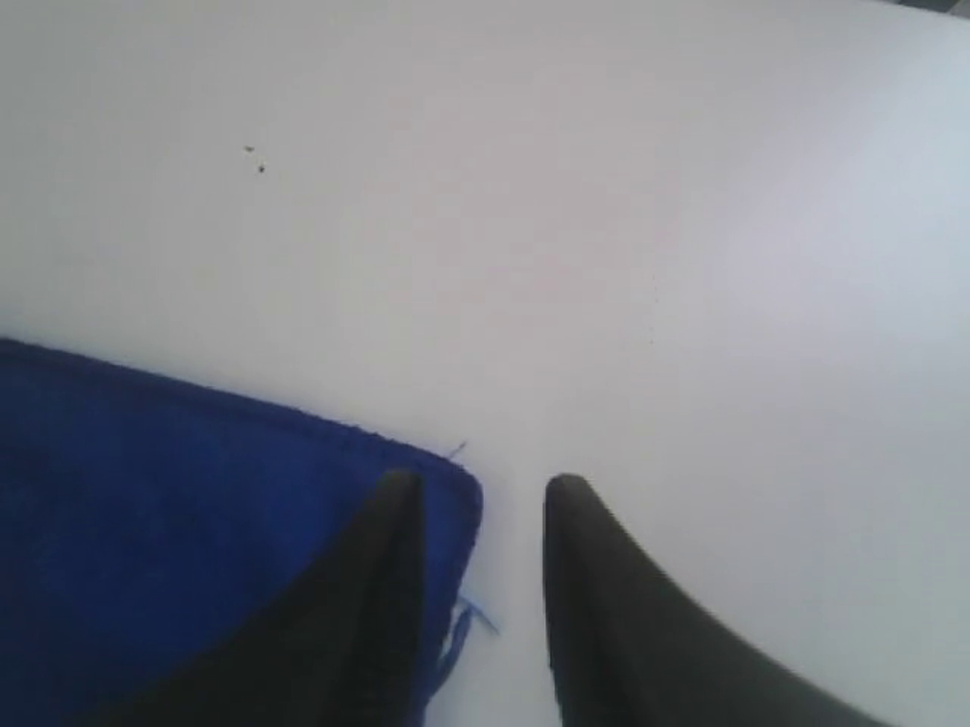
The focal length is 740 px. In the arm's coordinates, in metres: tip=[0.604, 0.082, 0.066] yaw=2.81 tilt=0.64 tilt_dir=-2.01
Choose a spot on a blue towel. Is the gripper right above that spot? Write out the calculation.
Blue towel: pixel (167, 503)
Spot straight below the gripper: (455, 534)
Gap right in the picture ≈ -0.065 m
Gap up in the picture ≈ 0.005 m
Picture right, in the arm's axes = (cos(yaw), sin(yaw)) = (cos(2.81), sin(2.81)) = (-0.946, 0.326)
Picture up, in the arm's axes = (-sin(yaw), cos(yaw)) = (-0.326, -0.946)
Move = gap right × picture right + gap up × picture up = -0.065 × (-0.946, 0.326) + 0.005 × (-0.326, -0.946) = (0.060, -0.026) m
New position = tip + move = (0.604, 0.082) + (0.060, -0.026) = (0.664, 0.056) m
Distance to move = √(0.060² + (-0.026)²) = 0.065 m
Lined up (within 0.02 m)? 0.065 ≥ 0.02, so no
